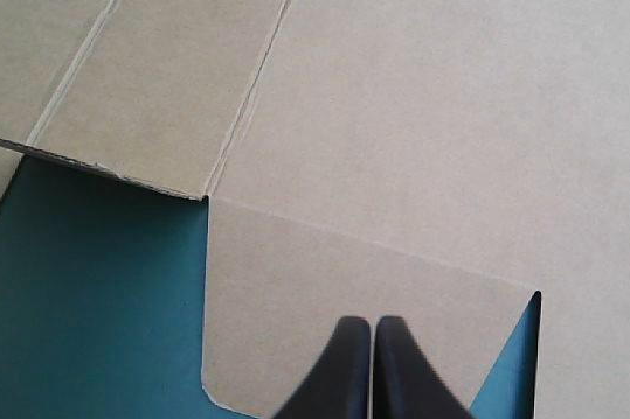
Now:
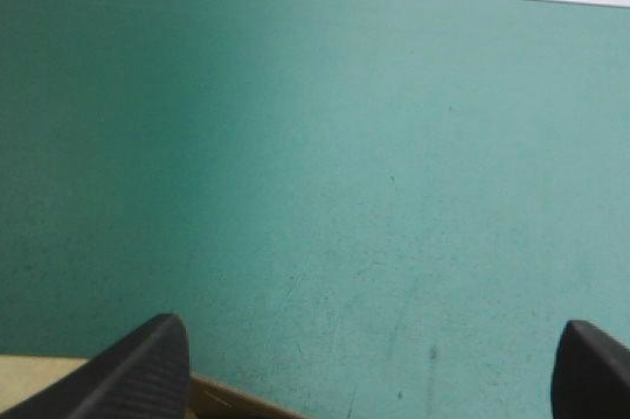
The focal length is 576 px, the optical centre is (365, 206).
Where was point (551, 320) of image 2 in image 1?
out of view
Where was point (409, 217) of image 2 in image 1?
out of view
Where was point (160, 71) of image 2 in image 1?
out of view
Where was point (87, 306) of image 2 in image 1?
out of view
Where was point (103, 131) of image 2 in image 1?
out of view
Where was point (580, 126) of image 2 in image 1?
out of view
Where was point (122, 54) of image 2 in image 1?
out of view
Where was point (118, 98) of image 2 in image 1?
out of view
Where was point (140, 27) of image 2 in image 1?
out of view
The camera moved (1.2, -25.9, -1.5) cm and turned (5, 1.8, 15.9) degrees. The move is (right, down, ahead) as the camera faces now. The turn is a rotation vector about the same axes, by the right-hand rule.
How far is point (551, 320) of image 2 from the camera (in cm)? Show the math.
Match in image 1: out of view, so can't triangulate
Depth ≈ 43.4 cm
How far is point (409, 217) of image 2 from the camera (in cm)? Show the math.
Match in image 1: out of view, so can't triangulate
Depth ≈ 47.2 cm
